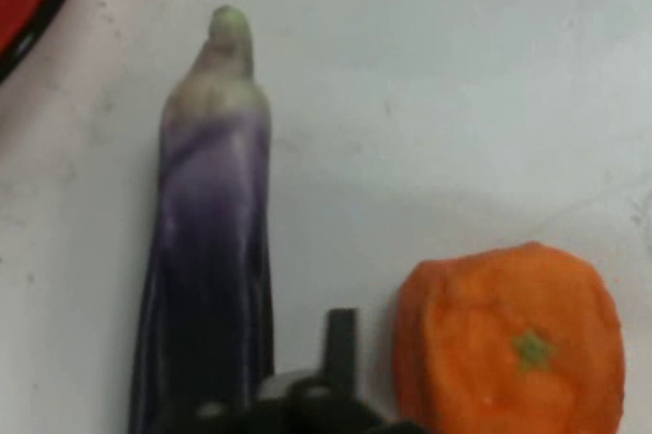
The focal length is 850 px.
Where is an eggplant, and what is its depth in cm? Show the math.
Position in the image: (204, 350)
Edge pixels: (153, 236), (267, 248)
Apparent size = sqrt((267 - 153)^2 + (248 - 236)^2) = 115 px
True size: about 2.9 cm
Depth = focal length * true size / apparent size = 850 * 2.9 / 115 = 21.4 cm
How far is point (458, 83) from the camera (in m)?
0.251
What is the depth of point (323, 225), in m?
0.243
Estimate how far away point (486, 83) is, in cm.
25.0
